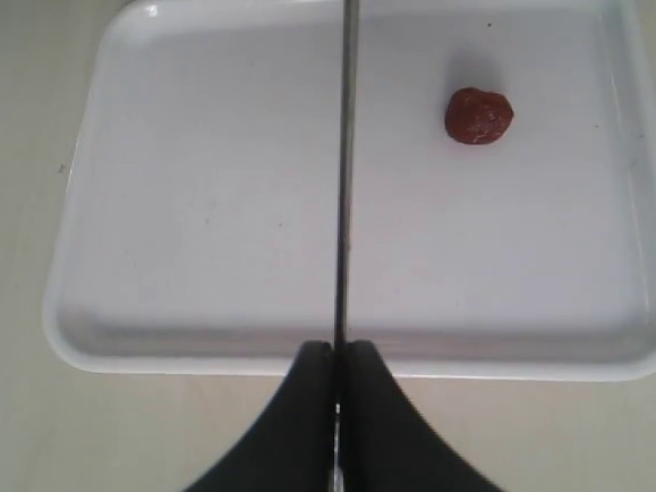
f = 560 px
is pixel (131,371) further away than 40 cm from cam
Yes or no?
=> No.
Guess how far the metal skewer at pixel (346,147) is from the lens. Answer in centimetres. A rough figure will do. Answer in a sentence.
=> Seen from the camera, the metal skewer at pixel (346,147) lies at a depth of 25 cm.
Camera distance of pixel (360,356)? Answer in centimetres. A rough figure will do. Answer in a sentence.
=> Pixel (360,356) lies at roughly 11 cm from the camera.
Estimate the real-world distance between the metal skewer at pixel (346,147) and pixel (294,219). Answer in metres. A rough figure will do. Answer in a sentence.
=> The segment joining the metal skewer at pixel (346,147) and pixel (294,219) has a length of 0.04 m.
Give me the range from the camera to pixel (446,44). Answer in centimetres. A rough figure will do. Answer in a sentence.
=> Along the camera's viewing axis, pixel (446,44) is 27 cm out.
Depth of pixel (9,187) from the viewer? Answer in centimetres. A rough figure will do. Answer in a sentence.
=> From the viewpoint of this photo, pixel (9,187) is 28 cm away.
